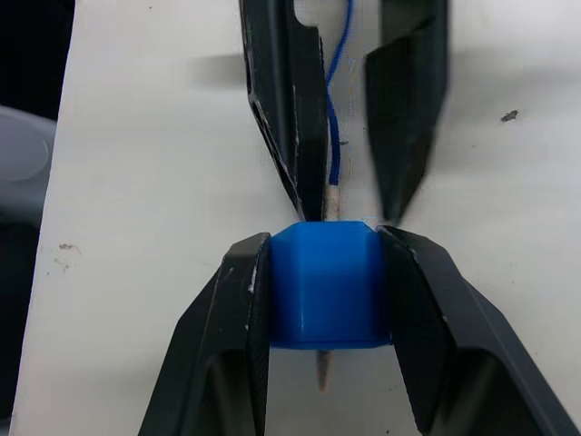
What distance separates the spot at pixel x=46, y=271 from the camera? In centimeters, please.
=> Along the camera's viewing axis, the spot at pixel x=46, y=271 is 11 cm out.
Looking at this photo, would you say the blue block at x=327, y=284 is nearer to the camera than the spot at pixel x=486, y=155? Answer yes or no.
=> yes
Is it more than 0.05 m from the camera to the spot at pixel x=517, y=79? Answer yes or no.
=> yes
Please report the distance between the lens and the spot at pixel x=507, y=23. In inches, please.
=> In this image, the depth of the spot at pixel x=507, y=23 is roughly 5 in.
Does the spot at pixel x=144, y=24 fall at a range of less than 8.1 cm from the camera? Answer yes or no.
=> no
